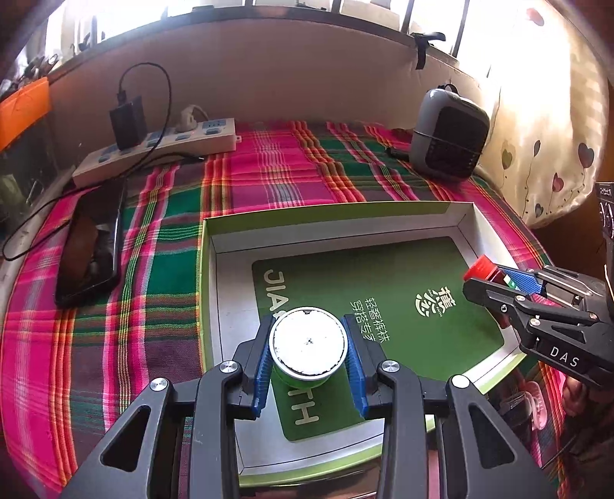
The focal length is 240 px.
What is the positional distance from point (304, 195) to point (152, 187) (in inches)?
6.71

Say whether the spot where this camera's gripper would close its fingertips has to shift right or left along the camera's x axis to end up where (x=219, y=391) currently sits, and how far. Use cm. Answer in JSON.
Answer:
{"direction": "left", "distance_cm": 2.7}

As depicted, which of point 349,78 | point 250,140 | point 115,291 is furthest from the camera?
point 349,78

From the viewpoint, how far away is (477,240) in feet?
0.632

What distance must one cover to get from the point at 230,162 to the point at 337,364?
24.6 centimetres

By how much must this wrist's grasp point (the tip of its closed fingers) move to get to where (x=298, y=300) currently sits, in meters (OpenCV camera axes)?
(-0.005, -0.009, 0.019)

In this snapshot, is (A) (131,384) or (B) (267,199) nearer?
(A) (131,384)

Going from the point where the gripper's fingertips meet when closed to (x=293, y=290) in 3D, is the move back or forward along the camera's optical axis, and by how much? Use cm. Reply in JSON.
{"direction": "forward", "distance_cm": 2.3}

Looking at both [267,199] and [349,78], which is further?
[349,78]

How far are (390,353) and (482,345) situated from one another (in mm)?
86

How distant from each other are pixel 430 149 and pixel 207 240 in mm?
295

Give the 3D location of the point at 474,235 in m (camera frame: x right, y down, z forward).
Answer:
(0.170, -0.026, 0.196)

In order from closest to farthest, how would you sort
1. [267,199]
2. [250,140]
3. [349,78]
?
[267,199], [250,140], [349,78]

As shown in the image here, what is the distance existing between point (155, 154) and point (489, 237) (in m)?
0.390

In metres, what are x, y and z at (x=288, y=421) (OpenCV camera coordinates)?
(-0.009, 0.083, 0.102)

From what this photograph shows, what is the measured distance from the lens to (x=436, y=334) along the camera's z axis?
0.144 m

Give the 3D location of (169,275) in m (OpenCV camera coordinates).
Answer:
(-0.098, 0.011, 0.148)

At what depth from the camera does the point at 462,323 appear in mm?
150

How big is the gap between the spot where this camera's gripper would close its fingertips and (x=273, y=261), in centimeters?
5.6

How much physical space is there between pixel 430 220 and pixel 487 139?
0.448 meters

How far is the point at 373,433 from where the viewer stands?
3.96 inches

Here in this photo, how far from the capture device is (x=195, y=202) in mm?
199

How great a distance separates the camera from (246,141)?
29.7cm

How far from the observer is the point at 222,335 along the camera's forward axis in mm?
128

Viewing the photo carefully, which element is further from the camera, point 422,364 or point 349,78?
point 349,78

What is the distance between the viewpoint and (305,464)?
0.087m

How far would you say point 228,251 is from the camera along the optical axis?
0.164m
